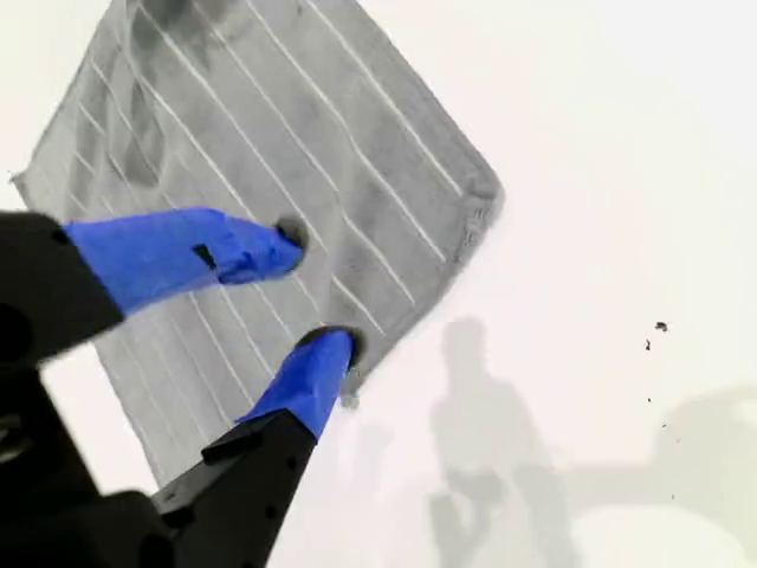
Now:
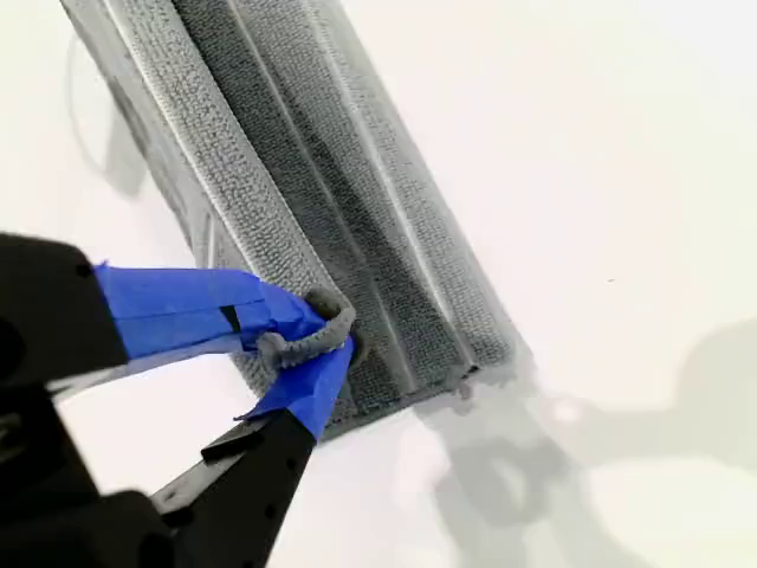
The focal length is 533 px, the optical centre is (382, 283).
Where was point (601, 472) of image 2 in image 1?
[481, 549]
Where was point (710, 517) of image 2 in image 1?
out of view
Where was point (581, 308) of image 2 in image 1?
[484, 410]
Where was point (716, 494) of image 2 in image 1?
out of view
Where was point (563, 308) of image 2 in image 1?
[472, 407]
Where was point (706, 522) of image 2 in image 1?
out of view
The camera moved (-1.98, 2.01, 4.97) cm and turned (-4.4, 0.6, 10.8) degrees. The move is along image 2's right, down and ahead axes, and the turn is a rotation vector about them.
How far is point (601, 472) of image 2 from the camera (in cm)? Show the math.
In image 1: (481, 549)
Lens distortion: small
Without the rotation = (481, 549) rotated by (4.4, -0.6, -10.8) degrees = (515, 478)
Disparity in x = 515 − 601 = -86 px
Pixels from centre = 515 − 382 = 133 px
Depth = (focal length × move right − pixels from centre × move ahead) / disparity = (533 × (-1.98) − 133 × 4.97) / (-86) = (-1055.34 − 661.01) / (-86) = -1716.35 / (-86) = 20.0 cm
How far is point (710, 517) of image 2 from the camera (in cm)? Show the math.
In image 1: out of view, so can't triangulate
Estimated depth ≈ 18.3 cm
